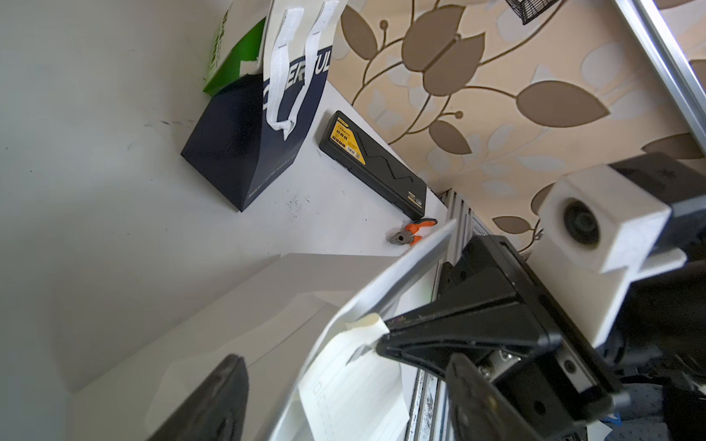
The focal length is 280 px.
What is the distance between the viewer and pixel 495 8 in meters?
0.473

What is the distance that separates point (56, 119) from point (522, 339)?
43.7 cm

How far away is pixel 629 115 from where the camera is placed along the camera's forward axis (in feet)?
1.671

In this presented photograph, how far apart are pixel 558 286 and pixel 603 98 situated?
52.7 cm

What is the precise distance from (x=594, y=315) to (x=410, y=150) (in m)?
0.596

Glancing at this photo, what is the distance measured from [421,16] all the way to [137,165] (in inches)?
20.29

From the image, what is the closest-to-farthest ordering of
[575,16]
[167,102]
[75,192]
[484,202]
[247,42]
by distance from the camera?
1. [75,192]
2. [247,42]
3. [167,102]
4. [575,16]
5. [484,202]

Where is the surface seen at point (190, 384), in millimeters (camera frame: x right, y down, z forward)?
(-103, 97, 181)

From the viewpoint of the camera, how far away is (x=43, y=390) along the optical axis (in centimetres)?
21.9

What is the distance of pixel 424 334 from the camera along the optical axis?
157 mm

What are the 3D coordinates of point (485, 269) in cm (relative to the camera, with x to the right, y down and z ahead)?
(8.1, 2.8, 17.8)

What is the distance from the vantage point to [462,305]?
0.528ft

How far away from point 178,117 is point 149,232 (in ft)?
0.492

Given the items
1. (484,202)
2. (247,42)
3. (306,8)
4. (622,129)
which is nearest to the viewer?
(306,8)

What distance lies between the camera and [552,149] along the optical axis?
0.590 m

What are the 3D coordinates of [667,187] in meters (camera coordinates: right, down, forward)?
(0.126, -0.013, 0.117)

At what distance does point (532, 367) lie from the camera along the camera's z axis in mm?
160

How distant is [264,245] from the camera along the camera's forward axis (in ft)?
1.213

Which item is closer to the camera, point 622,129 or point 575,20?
point 575,20

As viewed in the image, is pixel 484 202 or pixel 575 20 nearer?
pixel 575 20

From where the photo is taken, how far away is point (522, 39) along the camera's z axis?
488mm

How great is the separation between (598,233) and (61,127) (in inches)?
17.33

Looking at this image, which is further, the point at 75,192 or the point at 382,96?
the point at 382,96
